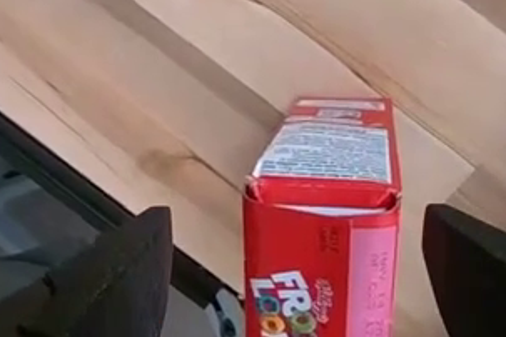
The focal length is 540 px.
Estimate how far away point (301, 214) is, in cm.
14.1
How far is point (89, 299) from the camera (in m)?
0.066
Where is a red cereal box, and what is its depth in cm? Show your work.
Pixel: (321, 257)
Opposite edges: (245, 260), (396, 263)
Span in pixels = √((396 − 245)² + (263 − 260)²) = 151 px
Real span ≈ 4.0 cm
Distance = focal length × real span ÷ span in pixels = 540 × 4.0 ÷ 151 = 14.3 cm
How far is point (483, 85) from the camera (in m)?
0.240
